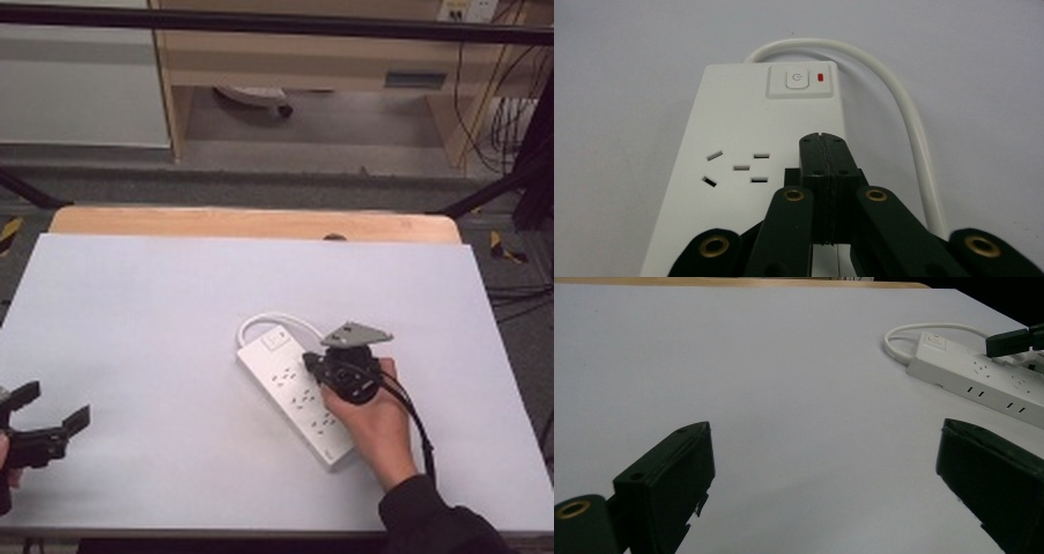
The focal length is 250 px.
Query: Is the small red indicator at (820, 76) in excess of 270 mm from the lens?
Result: no
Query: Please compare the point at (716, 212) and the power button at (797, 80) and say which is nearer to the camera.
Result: The point at (716, 212).
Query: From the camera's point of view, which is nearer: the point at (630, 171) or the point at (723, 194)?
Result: Going with the point at (723, 194).
